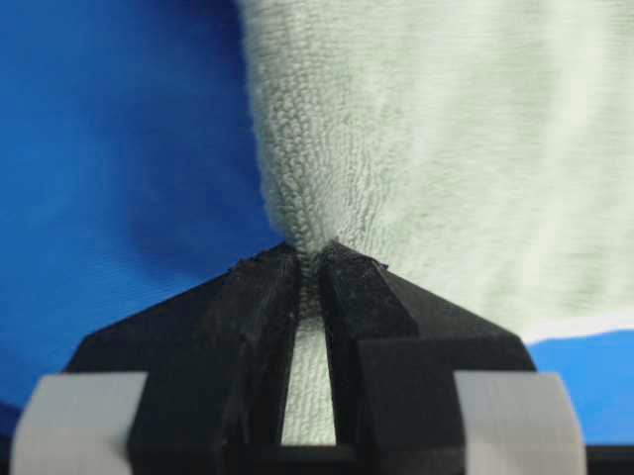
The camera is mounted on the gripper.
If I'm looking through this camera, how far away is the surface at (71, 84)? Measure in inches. 6.8 inches
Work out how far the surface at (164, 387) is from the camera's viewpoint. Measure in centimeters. 7.8 centimeters
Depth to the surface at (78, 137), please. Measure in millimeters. 177 millimeters
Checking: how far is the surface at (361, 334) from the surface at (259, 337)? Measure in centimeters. 1.5 centimeters
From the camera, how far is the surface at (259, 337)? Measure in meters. 0.094 meters
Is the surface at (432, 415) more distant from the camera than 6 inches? no
